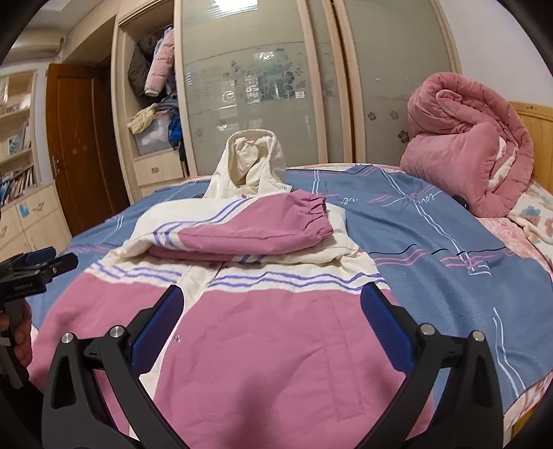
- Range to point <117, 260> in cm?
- I'd say 34.3 centimeters.
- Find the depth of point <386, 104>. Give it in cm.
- 93.4 centimeters from the camera.
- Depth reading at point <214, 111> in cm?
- Approximately 105.9 centimeters.
